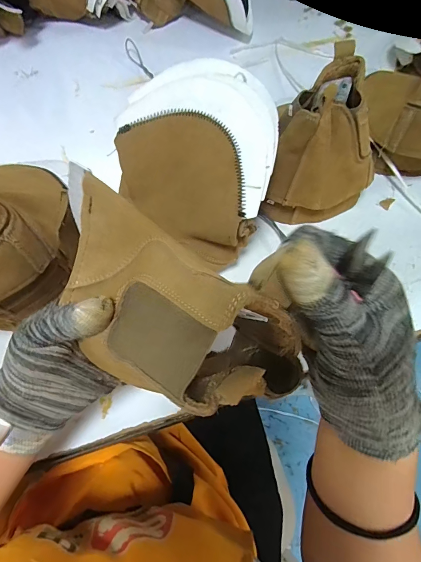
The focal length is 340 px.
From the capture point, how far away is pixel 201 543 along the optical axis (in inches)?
10.65

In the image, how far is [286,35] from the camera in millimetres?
702

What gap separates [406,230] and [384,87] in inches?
8.99

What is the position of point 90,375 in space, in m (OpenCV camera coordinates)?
(-0.089, 0.070, 0.252)

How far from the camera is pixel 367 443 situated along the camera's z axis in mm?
197

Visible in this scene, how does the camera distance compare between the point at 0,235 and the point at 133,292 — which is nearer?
the point at 133,292

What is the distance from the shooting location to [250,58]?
0.665 m

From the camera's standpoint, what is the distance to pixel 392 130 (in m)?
0.453

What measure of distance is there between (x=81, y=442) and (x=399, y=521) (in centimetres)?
29.3

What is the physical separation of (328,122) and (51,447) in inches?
17.41

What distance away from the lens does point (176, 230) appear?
38.0cm

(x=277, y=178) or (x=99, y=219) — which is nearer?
(x=99, y=219)

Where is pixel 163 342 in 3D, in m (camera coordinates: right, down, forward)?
(-0.026, 0.035, 0.190)

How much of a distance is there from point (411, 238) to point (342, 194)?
0.130 meters

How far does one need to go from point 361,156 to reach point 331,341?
296mm

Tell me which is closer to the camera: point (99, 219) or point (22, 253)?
point (99, 219)

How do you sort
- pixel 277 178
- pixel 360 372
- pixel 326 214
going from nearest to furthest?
pixel 360 372, pixel 277 178, pixel 326 214

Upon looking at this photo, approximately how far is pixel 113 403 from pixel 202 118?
32.3 centimetres

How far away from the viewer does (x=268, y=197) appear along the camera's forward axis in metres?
0.434

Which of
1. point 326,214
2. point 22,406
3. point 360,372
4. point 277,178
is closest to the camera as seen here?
point 360,372

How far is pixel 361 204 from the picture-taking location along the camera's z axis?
0.494 m

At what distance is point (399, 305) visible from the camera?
7.12 inches

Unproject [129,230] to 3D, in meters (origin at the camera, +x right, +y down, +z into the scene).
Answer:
(-0.057, -0.036, 0.237)
